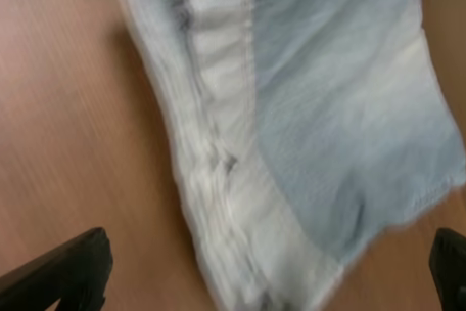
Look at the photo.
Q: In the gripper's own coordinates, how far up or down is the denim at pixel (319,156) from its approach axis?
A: Down 61 millimetres.
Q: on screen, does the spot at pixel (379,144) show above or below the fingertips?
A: Above.
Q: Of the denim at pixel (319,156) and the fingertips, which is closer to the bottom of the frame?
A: The fingertips.
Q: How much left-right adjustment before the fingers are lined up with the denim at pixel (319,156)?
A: Right 35 millimetres.
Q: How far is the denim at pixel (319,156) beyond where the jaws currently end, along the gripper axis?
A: 151 millimetres.
